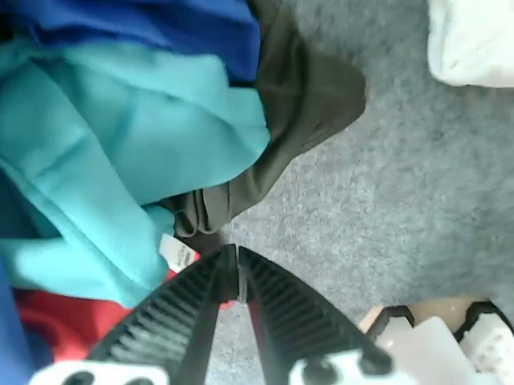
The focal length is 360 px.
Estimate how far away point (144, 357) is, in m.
0.08
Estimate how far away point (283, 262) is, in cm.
23.1
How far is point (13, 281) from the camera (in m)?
0.10
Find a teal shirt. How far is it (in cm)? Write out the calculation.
Location: (113, 128)
Edge pixels: (124, 305), (136, 45)
Span in pixels = √((136 - 124)² + (305 - 45)²) = 260 px
Actual span ≈ 8.1 cm
Depth = focal length × actual span / span in pixels = 360 × 8.1 / 260 = 11.2 cm
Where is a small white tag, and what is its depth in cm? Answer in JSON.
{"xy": [179, 256], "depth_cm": 13.4}
